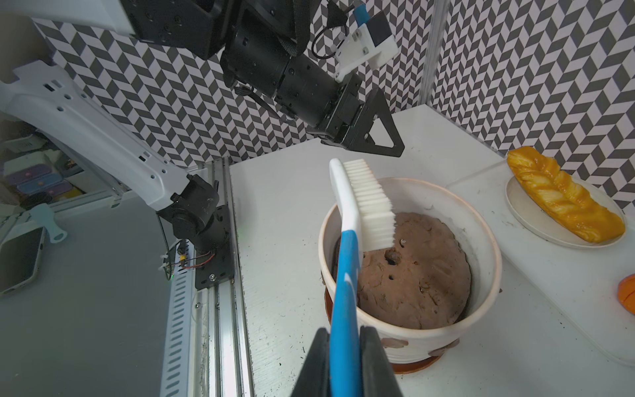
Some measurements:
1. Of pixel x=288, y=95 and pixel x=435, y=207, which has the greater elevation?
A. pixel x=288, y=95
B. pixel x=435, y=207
A.
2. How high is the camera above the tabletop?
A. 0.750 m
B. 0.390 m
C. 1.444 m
B.
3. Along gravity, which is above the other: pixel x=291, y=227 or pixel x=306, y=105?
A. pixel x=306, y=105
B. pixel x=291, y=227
A.
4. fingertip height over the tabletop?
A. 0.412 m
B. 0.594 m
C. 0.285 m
C.
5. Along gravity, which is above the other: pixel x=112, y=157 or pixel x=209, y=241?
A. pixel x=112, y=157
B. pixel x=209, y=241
A.
